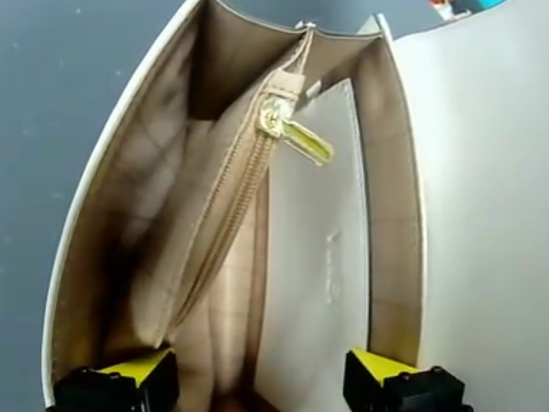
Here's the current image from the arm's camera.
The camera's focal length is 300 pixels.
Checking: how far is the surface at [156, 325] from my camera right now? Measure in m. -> 0.088 m
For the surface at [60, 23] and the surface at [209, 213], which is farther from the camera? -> The surface at [60, 23]
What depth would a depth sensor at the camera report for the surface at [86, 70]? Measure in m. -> 0.159 m
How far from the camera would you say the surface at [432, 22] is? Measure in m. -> 0.432 m
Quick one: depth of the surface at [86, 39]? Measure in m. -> 0.159 m
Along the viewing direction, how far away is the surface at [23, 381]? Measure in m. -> 0.112 m
